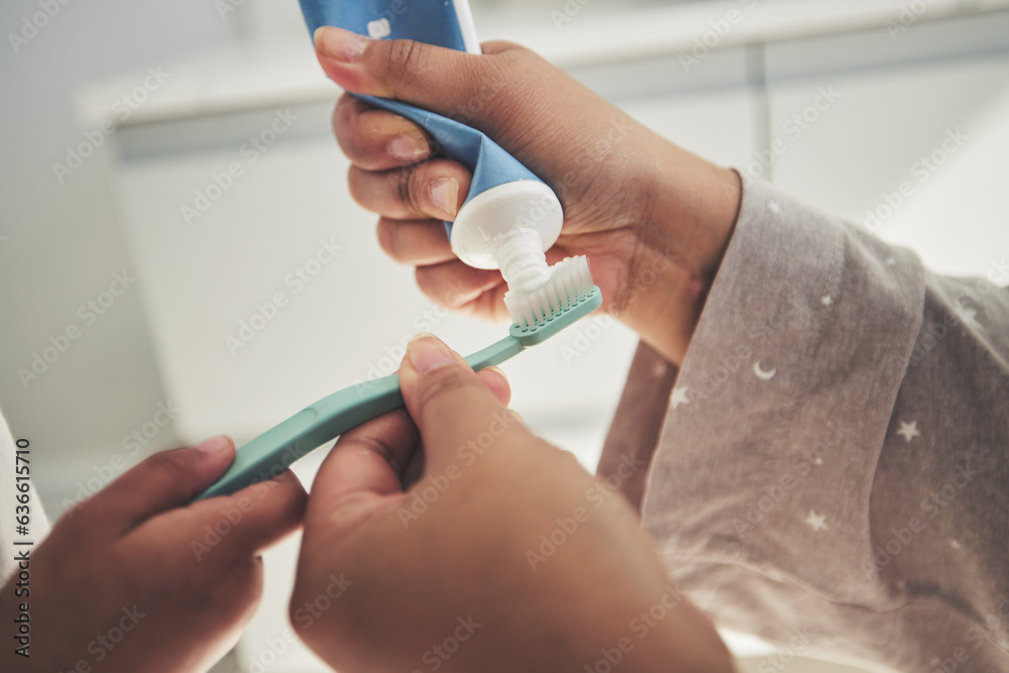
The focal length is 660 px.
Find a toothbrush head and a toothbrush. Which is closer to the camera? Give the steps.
Toothbrush head: pixel (553, 302), depth ≈ 20.3 cm
Toothbrush: pixel (386, 390), depth ≈ 18.1 cm
Compare the depths: 18.1 < 20.3
Answer: toothbrush
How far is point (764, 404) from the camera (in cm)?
23.4
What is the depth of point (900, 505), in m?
0.228
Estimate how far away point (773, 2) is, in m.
0.293
